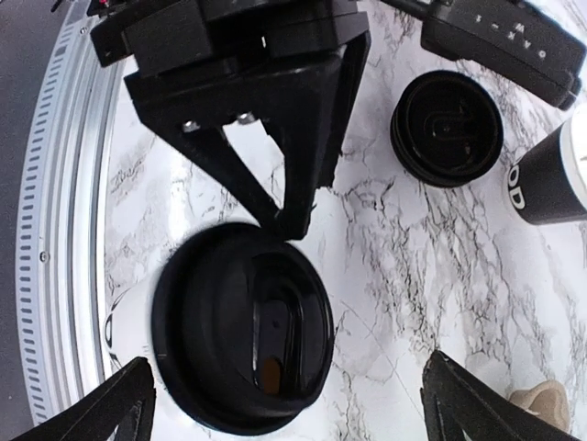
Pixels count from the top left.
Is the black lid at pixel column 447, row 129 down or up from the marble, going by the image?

up

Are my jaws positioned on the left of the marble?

Yes

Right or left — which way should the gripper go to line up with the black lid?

right

